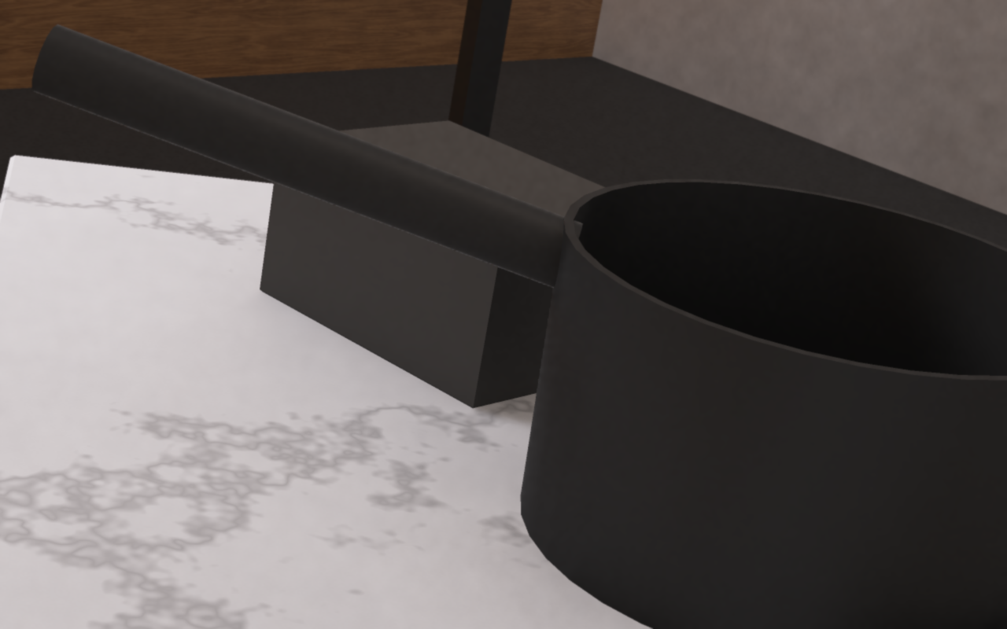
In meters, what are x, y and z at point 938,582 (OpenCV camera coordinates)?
(0.123, 0.076, 0.559)

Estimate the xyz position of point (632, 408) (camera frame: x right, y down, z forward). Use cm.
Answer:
(3.6, 2.7, 56.2)

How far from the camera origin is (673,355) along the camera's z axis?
548 millimetres

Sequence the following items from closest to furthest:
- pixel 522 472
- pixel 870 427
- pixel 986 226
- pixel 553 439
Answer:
pixel 870 427 → pixel 553 439 → pixel 522 472 → pixel 986 226

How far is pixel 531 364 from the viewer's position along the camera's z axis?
0.717 meters

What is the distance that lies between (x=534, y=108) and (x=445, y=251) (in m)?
3.105

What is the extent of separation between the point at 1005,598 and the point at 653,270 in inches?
6.64

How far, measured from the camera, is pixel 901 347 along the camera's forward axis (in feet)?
2.260

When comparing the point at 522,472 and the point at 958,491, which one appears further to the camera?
the point at 522,472

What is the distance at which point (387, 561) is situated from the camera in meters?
0.584

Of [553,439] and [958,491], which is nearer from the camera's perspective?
[958,491]

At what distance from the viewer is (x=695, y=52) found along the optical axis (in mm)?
4093

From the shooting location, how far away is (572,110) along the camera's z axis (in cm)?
381.5

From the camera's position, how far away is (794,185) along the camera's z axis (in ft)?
11.709

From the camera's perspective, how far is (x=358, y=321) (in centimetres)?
73.9

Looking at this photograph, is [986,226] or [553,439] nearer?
[553,439]

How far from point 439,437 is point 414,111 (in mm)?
2968

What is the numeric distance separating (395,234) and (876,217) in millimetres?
172

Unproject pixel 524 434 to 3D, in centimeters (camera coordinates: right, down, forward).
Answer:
(0.7, 4.2, 68.9)

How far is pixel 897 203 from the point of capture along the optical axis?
3.569 m

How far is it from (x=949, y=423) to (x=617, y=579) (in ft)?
0.352

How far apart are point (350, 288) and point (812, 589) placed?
250 mm

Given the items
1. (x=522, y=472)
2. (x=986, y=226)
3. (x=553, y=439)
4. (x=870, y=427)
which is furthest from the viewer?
(x=986, y=226)
